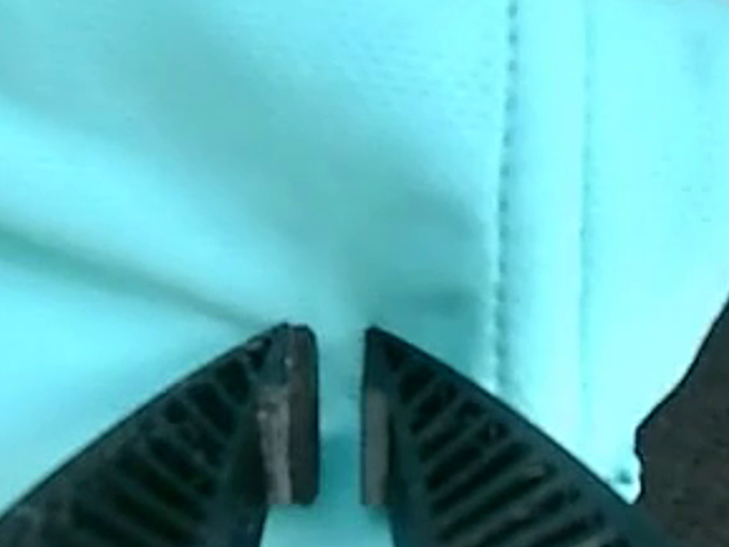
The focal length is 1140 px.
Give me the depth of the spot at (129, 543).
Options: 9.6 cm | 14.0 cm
9.6 cm
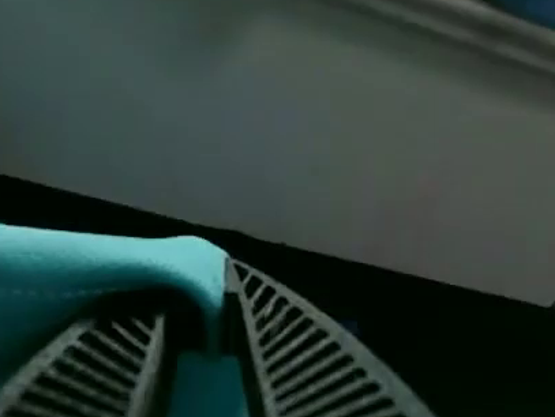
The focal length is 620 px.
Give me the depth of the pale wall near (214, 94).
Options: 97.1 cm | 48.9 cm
48.9 cm
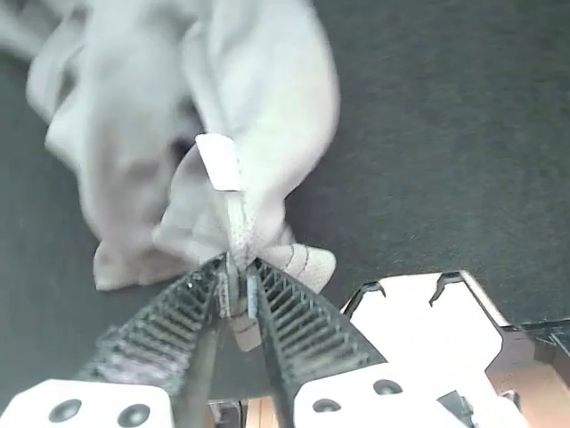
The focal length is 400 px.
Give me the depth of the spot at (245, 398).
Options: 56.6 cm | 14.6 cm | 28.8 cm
28.8 cm
